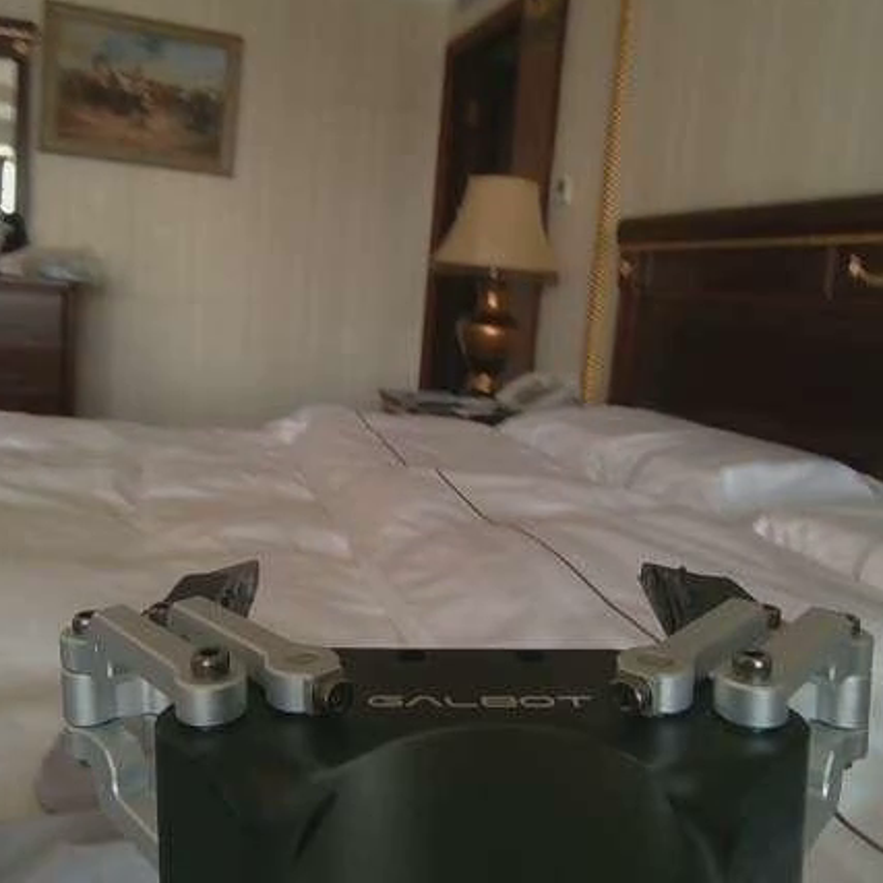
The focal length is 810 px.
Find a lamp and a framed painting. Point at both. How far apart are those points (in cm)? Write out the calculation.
Lamp: pixel (497, 236), depth ≈ 257.4 cm
Framed painting: pixel (135, 87), depth ≈ 348.4 cm
Gap in the image plane ≈ 168.3 cm
Depth gap = 348.4 − 257.4 = 91.0 cm
Straight-line distance = √(gap in the image plane² + depth gap²) = √(168.3² + 91.0²) = 191.3 cm
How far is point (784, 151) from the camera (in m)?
1.826
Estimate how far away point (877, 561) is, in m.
1.007
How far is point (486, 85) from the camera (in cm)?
384.0
